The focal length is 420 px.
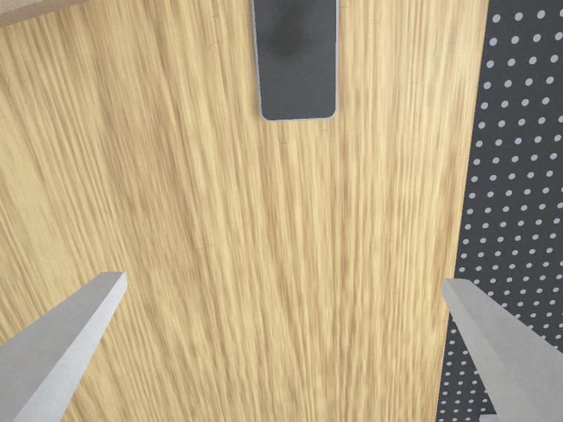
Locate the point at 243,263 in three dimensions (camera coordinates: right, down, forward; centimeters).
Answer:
(-4.3, 5.9, 46.6)

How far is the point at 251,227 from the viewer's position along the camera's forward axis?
1.458 ft

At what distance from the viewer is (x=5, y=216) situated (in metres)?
0.441

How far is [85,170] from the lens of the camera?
417 mm

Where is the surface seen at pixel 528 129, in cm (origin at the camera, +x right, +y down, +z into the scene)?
(76.1, -25.2, 128.0)

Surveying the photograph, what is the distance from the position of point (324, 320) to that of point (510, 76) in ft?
3.522

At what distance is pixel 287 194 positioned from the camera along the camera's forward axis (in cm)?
42.6

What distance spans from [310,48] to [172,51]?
121mm

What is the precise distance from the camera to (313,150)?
1.327ft

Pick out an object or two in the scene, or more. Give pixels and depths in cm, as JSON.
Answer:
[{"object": "phone", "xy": [296, 59], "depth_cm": 35.9}]

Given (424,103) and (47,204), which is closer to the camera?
(424,103)

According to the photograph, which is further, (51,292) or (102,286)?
(51,292)

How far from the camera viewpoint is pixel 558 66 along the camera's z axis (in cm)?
119.5

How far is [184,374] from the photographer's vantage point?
0.547 m

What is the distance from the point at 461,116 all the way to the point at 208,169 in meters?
0.248

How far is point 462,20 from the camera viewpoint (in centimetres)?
35.1

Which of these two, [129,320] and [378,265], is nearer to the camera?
[378,265]

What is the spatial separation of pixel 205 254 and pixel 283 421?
29.4cm
